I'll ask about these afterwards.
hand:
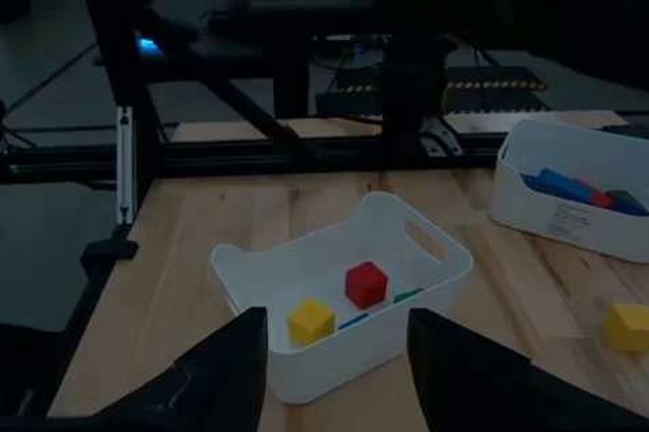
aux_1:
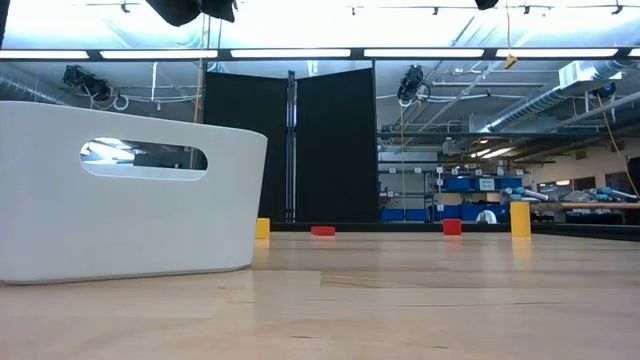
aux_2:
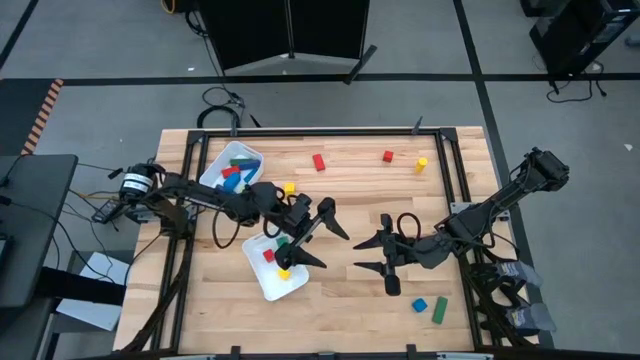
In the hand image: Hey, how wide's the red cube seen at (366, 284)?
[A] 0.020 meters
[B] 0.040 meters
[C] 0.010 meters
B
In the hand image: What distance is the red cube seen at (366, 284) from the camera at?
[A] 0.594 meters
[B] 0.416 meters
B
